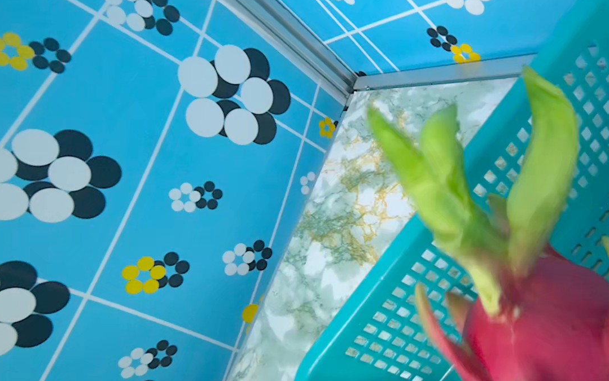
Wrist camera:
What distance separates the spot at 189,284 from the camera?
54.5 cm
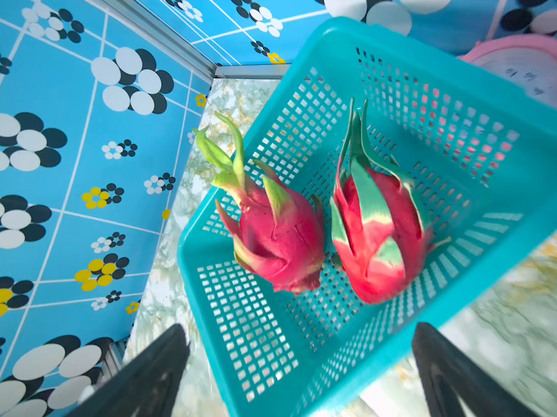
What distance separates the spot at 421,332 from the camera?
8.7 cm
